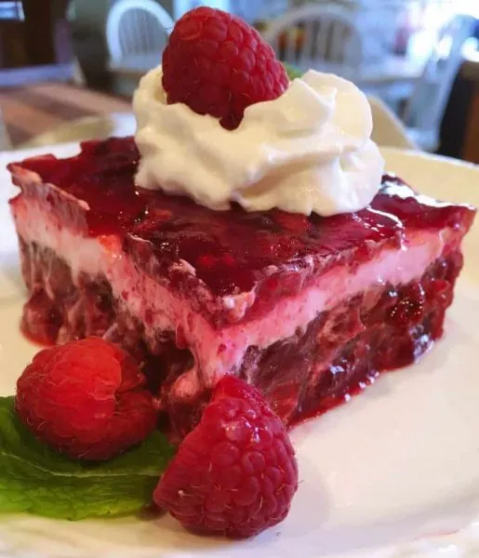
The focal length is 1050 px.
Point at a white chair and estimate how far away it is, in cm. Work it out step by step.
Position in the image: (317, 38)
Edge pixels: (266, 29), (362, 47)
Size in the image = sqrt((362 - 266)^2 + (47 - 29)^2) = 98 px
Actual size ≈ 38.0 cm
Distance from the camera = focal length * actual size / size in the image = 1050 * 38.0 / 98 = 407.1 cm
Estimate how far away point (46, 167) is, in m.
1.537
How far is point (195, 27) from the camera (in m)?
1.415
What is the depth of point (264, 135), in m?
1.415
